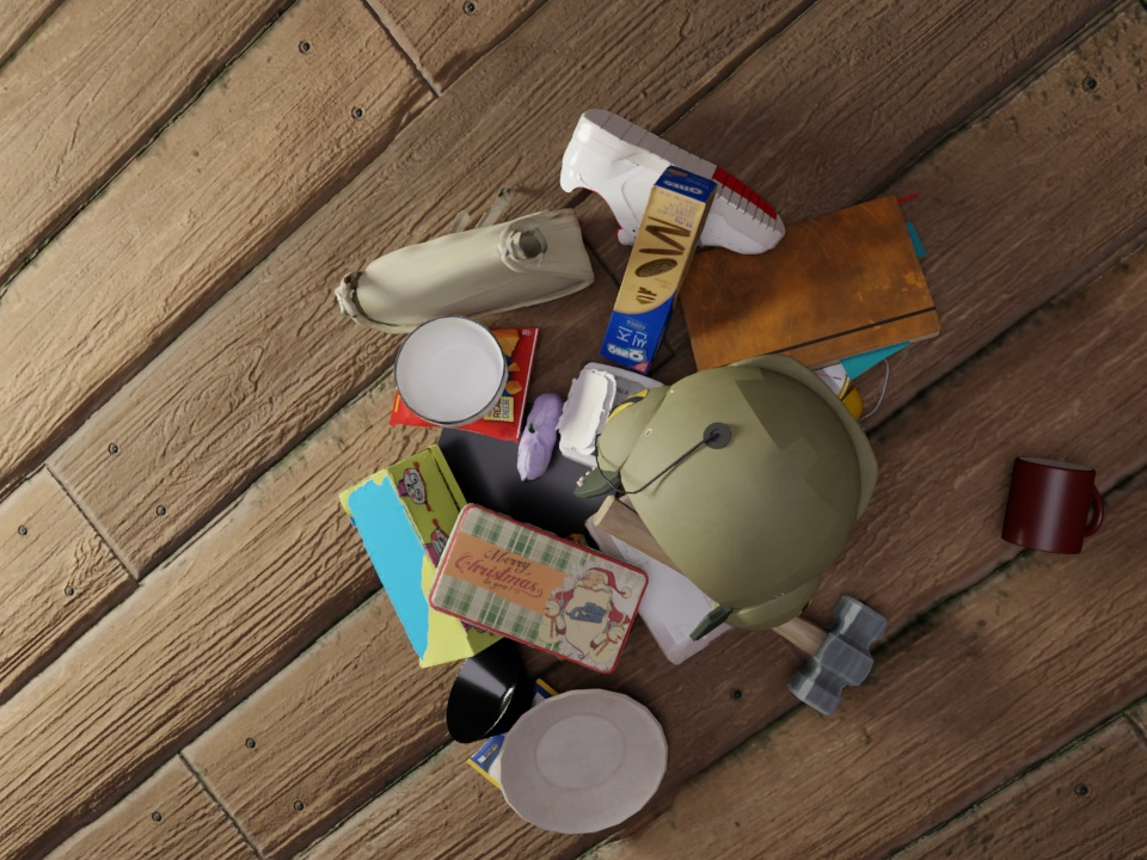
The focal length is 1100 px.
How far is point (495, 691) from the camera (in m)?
1.19
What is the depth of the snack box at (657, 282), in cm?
109.7
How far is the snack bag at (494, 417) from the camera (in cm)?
119.2
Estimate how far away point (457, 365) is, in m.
1.10
